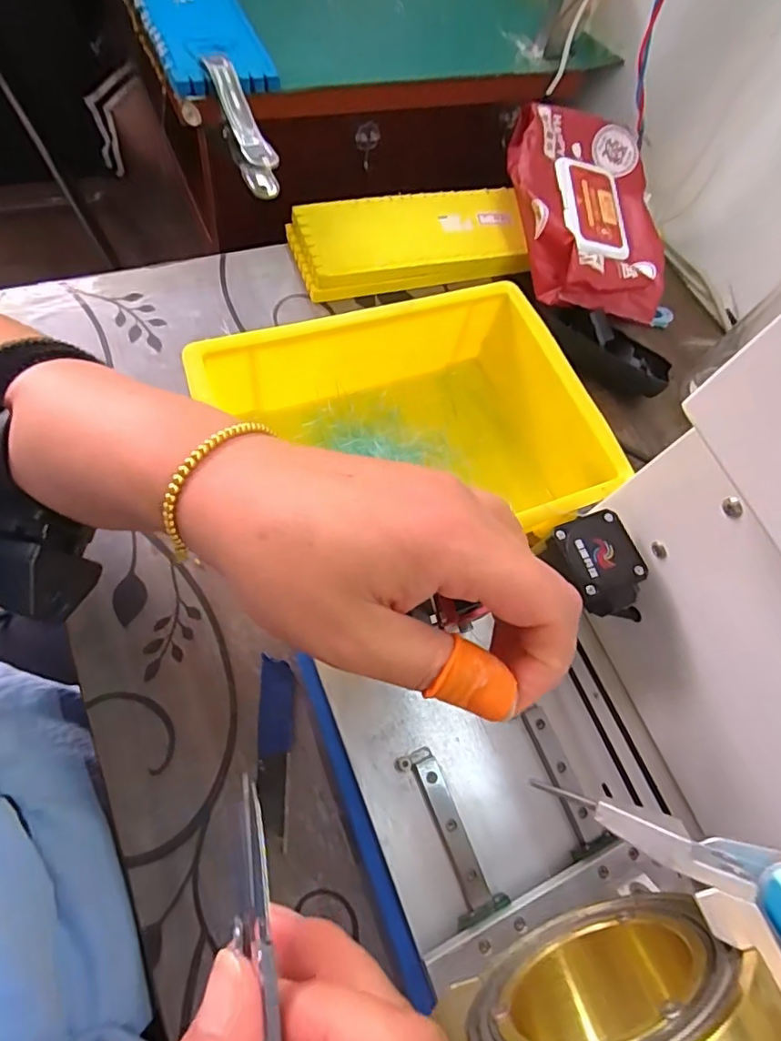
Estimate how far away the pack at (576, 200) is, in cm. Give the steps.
Edge pixels: (562, 106), (609, 315)
True size across the view ≈ 18.4 cm
Apparent size = √((609 - 562)² + (315 - 106)²) = 214 px
Focal length ≈ 540 px
Depth = focal length × true size / apparent size = 540 × 18.4 / 214 = 46.4 cm
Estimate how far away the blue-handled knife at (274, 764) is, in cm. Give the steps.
Edge pixels: (279, 659), (271, 839)
True size across the view ≈ 10.3 cm
Apparent size = √((279 - 271)² + (839 - 659)²) = 180 px
Depth = focal length × true size / apparent size = 540 × 10.3 / 180 = 30.9 cm
